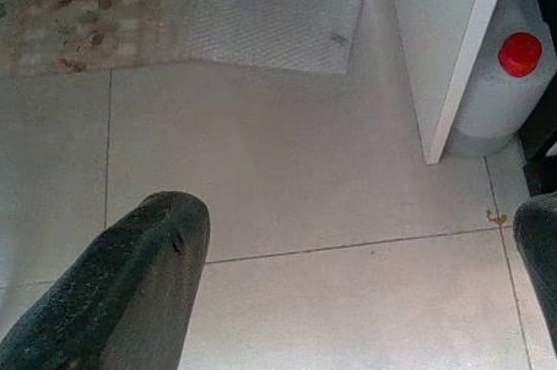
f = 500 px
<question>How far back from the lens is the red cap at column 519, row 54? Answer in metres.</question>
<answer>around 0.505 metres</answer>
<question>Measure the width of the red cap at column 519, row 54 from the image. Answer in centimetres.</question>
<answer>around 4.1 centimetres</answer>
